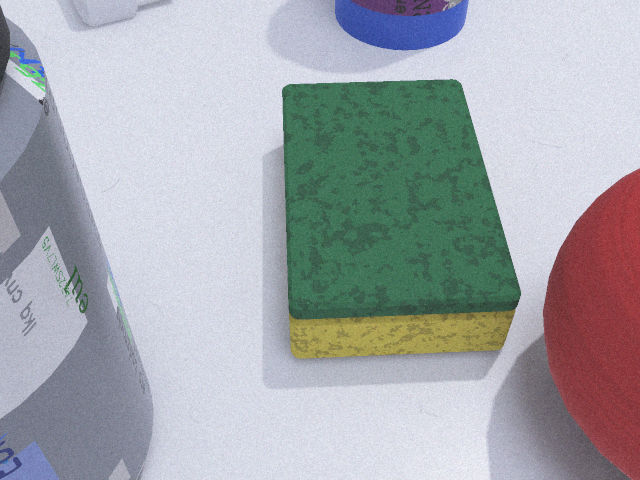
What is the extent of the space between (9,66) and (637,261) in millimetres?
112

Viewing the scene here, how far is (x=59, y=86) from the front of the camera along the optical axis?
27.1 centimetres

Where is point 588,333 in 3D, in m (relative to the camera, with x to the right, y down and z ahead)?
(0.052, 0.018, 0.145)

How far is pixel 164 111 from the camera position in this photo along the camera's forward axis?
26.2 centimetres

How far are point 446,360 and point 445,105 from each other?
7.9cm

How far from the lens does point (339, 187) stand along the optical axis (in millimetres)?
203

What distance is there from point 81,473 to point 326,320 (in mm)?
67

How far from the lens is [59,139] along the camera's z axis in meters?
0.114

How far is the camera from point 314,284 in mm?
181

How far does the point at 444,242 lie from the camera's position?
0.190 metres

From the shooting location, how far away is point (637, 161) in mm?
246

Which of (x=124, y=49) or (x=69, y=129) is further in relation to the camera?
(x=124, y=49)

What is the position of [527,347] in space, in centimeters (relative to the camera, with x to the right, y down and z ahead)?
(5.5, 2.9, 19.8)

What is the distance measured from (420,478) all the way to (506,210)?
0.305 feet

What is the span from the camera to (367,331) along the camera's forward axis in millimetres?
185

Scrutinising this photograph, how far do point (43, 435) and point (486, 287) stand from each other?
0.105m

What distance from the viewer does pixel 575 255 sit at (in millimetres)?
153

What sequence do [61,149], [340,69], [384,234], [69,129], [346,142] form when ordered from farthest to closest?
1. [340,69]
2. [69,129]
3. [346,142]
4. [384,234]
5. [61,149]

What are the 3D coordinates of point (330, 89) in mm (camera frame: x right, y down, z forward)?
(3, -47, 231)

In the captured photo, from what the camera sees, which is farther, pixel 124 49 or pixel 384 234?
pixel 124 49

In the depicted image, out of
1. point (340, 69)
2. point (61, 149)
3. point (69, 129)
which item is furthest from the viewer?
point (340, 69)
